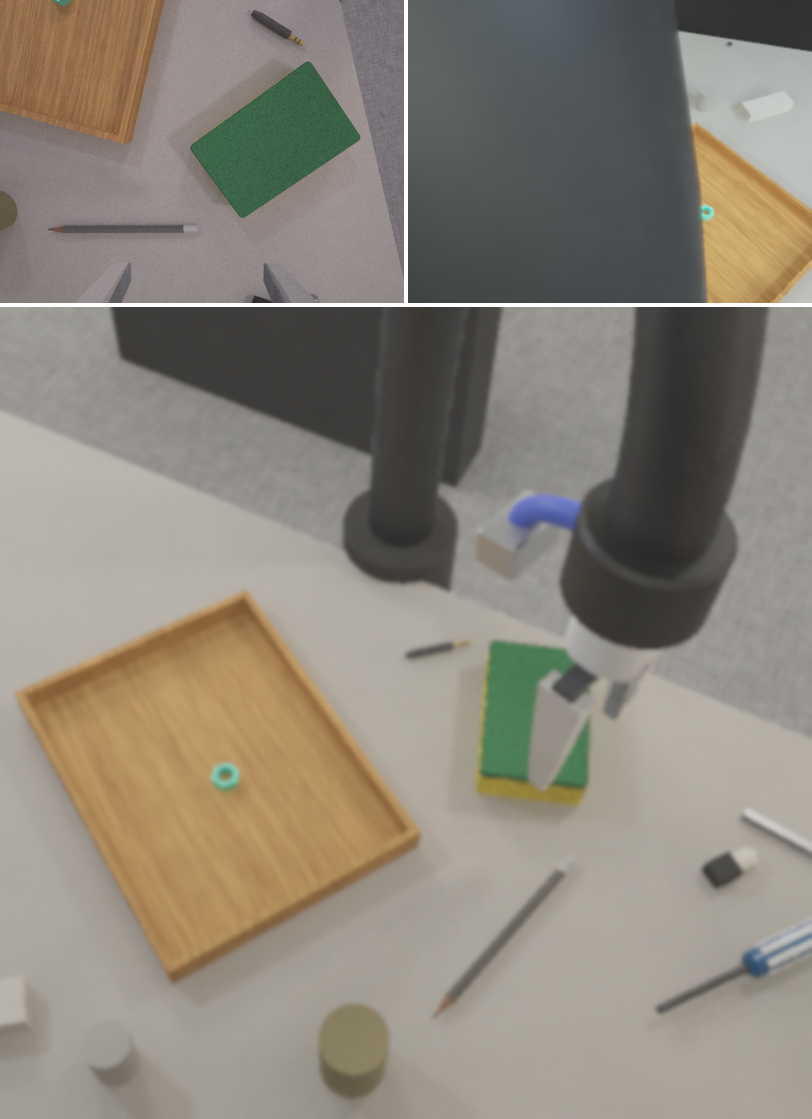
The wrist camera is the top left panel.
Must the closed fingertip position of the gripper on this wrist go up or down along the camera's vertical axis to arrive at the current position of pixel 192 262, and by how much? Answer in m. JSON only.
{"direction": "down", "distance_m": 0.048}

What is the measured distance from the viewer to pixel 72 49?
0.21 meters

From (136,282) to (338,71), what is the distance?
26.7cm

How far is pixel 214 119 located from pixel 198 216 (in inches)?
3.54

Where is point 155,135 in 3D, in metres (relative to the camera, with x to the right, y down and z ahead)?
(-0.041, -0.014, 0.217)

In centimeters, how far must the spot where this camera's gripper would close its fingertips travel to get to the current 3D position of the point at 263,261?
13.4

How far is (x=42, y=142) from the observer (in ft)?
0.73

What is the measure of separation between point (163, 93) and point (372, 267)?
248mm

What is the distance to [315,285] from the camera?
22.7 cm

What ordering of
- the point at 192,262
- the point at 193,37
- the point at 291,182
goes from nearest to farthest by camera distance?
the point at 291,182
the point at 193,37
the point at 192,262

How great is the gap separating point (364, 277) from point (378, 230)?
4.7cm

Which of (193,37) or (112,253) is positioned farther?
(112,253)

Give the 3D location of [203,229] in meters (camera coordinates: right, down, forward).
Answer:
(0.002, 0.073, 0.225)

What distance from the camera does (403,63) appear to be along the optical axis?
963 millimetres

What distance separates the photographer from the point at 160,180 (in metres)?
0.22

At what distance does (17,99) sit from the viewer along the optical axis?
216mm

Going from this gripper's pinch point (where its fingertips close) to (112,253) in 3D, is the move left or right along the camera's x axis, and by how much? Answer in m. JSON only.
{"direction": "left", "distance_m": 0.084}

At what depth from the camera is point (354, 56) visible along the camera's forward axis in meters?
0.97

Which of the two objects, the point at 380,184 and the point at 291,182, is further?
the point at 380,184

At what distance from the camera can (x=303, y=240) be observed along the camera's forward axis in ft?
0.73

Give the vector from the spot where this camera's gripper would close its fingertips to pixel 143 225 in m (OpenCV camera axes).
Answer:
(-0.052, 0.011, 0.108)

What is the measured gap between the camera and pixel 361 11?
949mm

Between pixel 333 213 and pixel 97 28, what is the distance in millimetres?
264

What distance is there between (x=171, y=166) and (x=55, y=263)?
150 mm

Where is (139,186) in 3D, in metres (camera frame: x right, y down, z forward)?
(-0.058, 0.033, 0.223)

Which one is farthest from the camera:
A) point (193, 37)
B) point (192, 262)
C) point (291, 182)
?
point (192, 262)
